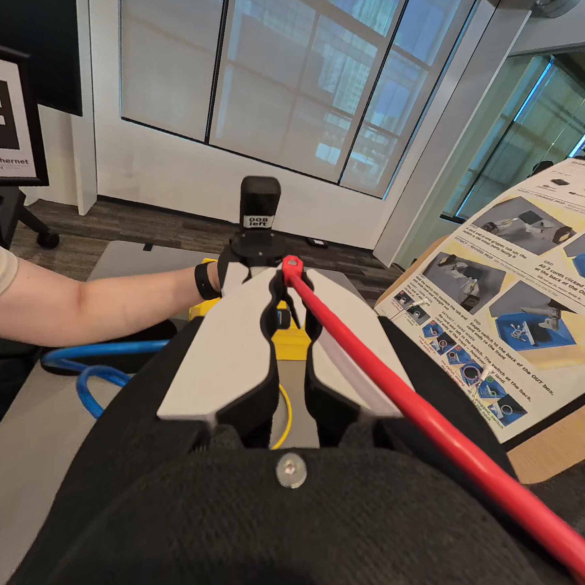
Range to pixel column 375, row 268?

Around 337.5 centimeters.

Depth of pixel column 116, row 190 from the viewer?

Pixel column 116, row 190 sits about 251.6 centimeters away.

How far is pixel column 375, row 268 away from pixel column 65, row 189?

It's about 323.0 centimeters.

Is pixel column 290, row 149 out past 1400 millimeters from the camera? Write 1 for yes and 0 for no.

1

